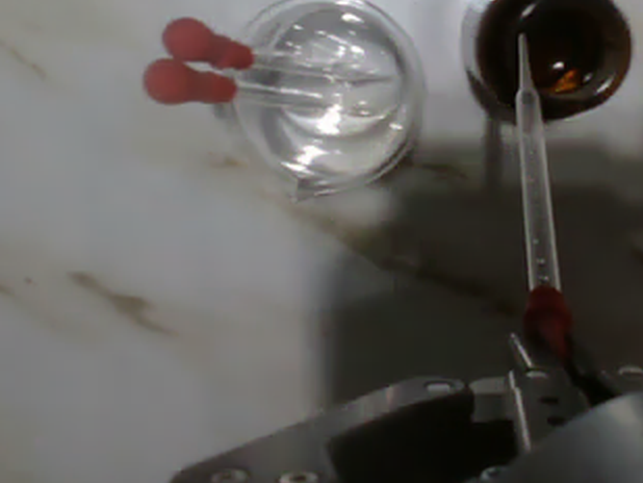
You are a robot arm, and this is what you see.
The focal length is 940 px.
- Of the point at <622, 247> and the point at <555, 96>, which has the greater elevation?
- The point at <555, 96>
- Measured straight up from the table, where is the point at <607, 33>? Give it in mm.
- 101 mm
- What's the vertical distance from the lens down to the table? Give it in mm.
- 418 mm
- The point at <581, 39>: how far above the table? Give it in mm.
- 96 mm
